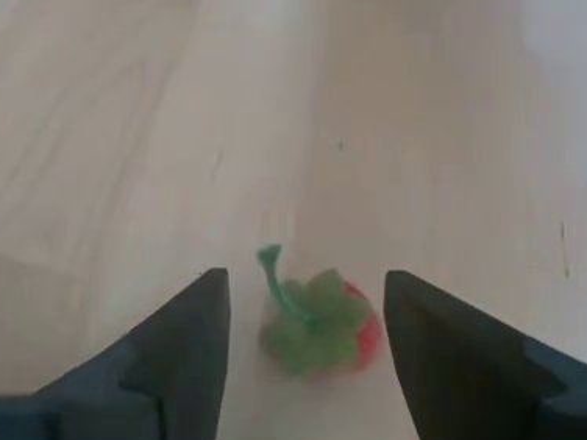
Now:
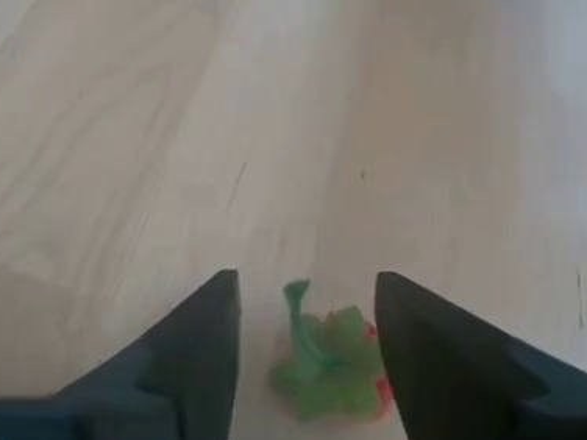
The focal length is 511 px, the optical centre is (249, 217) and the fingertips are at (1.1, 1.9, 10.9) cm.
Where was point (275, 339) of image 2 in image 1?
[262, 310]
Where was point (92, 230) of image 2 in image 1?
[85, 217]
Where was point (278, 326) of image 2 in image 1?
[264, 296]
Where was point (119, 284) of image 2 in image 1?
[115, 265]
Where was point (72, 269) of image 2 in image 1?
[70, 254]
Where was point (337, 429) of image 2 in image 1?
[324, 382]
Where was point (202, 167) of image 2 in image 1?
[183, 152]
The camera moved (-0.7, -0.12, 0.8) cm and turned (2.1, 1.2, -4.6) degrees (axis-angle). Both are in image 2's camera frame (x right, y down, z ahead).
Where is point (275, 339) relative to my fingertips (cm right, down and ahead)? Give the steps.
Match in image 1: (262, 310)
Lens distortion: small
With the camera's turn undone = (262, 310) rotated by (-2.1, -1.2, 4.6) degrees = (243, 330)
Disparity in x = 243 − 275 = -32 px
Pixels from centre = 243 − 249 = -6 px
Depth = (focal length × move right − pixels from centre × move ahead) / disparity = (511 × (-0.7) − (-6) × 0.8) / (-32) = (-357.7 − (-4.8)) / (-32) = -352.9 / (-32) = 11.0 cm
Right of the camera = (x − centre x) × depth / focal length = (275 − 249) × 11.0 / 511 = 0.6 cm
Down from the camera = (y − centre y) × depth / focal length = (339 − 217) × 11.0 / 511 = 2.6 cm
From the fingertips = (right, down, depth) − fingertips = (0.6, 2.6, 11.0) − (1.1, 1.9, 10.9) = (-0.5, 0.7, 0.1) cm
Would the fingertips close on that exact spot? yes
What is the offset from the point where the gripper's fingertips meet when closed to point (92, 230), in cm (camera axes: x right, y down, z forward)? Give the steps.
Match in image 1: (85, 217)
Lens distortion: small
With the camera's turn undone = (85, 217) rotated by (-2.1, -1.2, 4.6) degrees = (73, 222)
Disparity in x = 73 − 92 = -19 px
Pixels from centre = 73 − 249 = -176 px
Depth = (focal length × move right − pixels from centre × move ahead) / disparity = (511 × (-0.7) − (-176) × 0.8) / (-19) = (-357.7 − (-140.8)) / (-19) = -216.9 / (-19) = 11.4 cm
Right of the camera = (x − centre x) × depth / focal length = (92 − 249) × 11.4 / 511 = -3.5 cm
Down from the camera = (y − centre y) × depth / focal length = (230 − 217) × 11.4 / 511 = 0.3 cm
From the fingertips = (right, down, depth) − fingertips = (-3.5, 0.3, 11.4) − (1.1, 1.9, 10.9) = (-4.6, -1.6, 0.5) cm
Would the fingertips close on that exact spot? maybe
